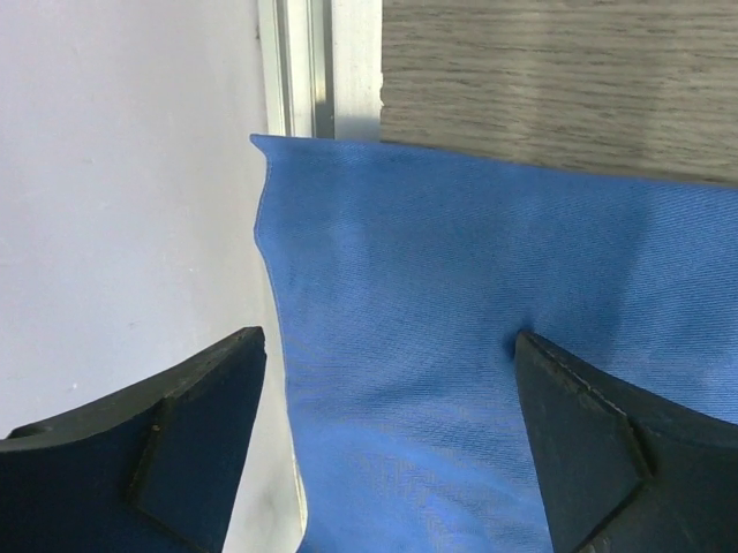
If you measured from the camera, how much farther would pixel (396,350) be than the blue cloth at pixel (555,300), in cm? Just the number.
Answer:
3.7
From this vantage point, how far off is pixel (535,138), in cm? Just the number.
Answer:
12.4
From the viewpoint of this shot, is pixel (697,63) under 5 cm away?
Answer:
No
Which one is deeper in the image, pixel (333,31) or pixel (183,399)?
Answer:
pixel (333,31)
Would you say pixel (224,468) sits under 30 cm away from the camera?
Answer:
Yes
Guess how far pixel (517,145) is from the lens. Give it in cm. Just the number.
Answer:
12.7
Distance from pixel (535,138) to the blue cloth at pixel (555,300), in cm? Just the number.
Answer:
4.5
